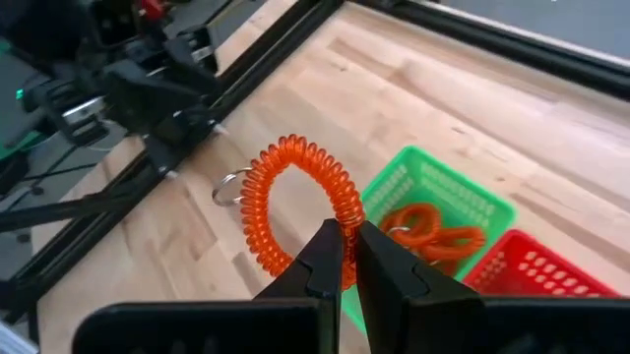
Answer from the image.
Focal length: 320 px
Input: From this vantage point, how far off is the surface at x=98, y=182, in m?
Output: Depth: 0.596 m.
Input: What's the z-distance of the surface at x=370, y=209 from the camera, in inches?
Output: Roughly 12.5 in.
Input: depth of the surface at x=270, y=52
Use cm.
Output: Estimated at 54.7 cm.
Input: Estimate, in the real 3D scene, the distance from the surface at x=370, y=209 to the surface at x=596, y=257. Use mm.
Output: That's roughly 187 mm.
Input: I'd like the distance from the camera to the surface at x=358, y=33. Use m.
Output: About 0.494 m.
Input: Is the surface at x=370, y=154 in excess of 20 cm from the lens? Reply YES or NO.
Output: YES
